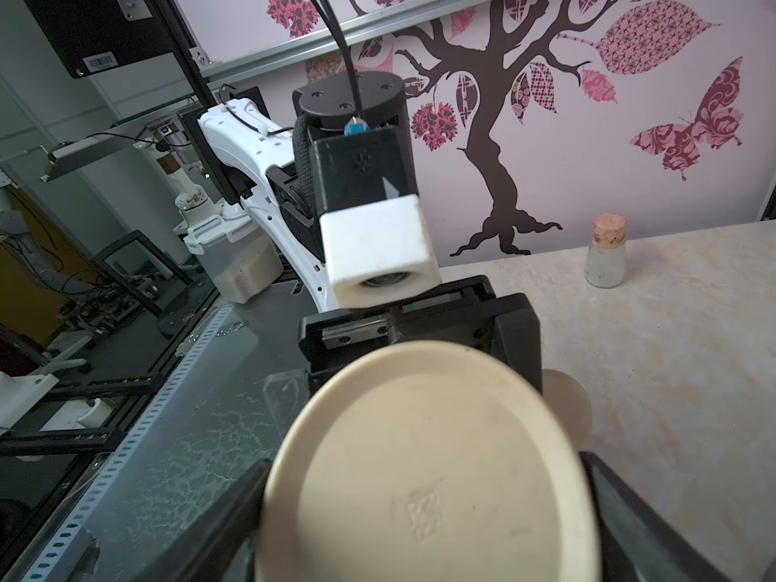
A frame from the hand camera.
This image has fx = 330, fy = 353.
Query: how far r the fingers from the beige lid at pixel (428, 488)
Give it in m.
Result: 0.020 m
